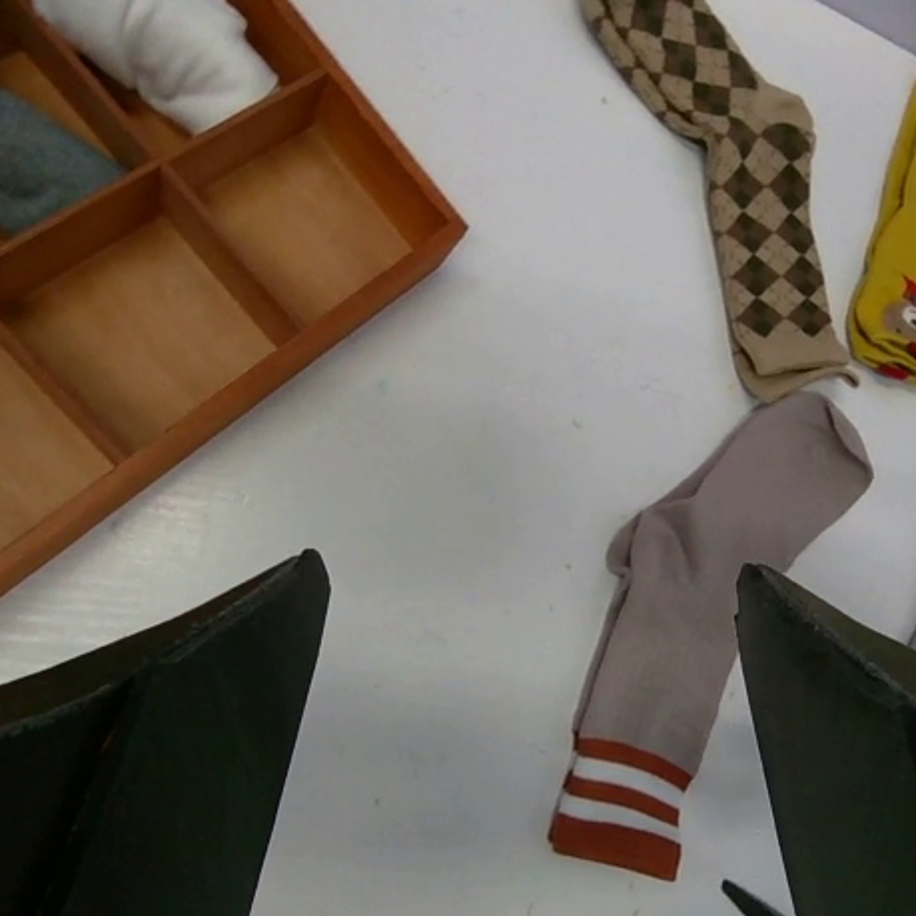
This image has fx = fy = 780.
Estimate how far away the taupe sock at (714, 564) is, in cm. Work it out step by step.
Physical size ≈ 28.0 cm
Endpoints: (571, 855), (799, 394)
Apparent size = √((799 − 571)² + (855 − 394)²) = 514 px
Distance from the camera = focal length × physical size / apparent size = 780 × 28.0 / 514 = 42.5 cm
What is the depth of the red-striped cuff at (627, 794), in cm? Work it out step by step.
Physical size ≈ 5.5 cm
Endpoints: (610, 863), (639, 751)
Apparent size = √((639 − 610)² + (863 − 751)²) = 116 px
Distance from the camera = focal length × physical size / apparent size = 780 × 5.5 / 116 = 37.0 cm
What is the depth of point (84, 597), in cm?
31.0
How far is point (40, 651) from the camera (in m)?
0.302
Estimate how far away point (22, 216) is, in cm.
29.0
